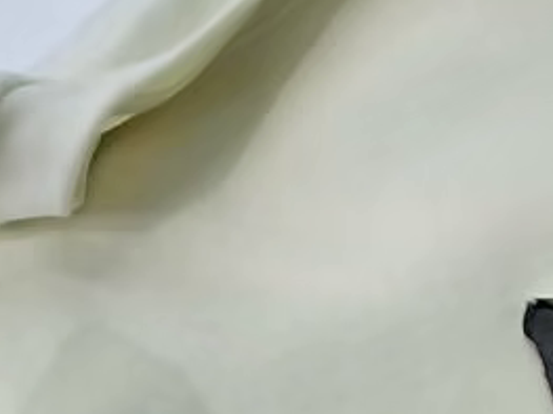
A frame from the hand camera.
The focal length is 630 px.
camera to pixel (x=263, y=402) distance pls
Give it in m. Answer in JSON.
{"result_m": 0.103}
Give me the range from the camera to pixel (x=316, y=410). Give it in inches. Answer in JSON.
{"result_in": 3.9}
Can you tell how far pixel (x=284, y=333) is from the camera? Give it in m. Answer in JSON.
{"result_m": 0.110}
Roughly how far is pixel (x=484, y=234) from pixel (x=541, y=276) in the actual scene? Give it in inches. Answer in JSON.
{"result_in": 0.4}
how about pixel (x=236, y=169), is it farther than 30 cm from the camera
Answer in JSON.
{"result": false}
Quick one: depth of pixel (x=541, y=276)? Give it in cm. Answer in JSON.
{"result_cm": 9.8}
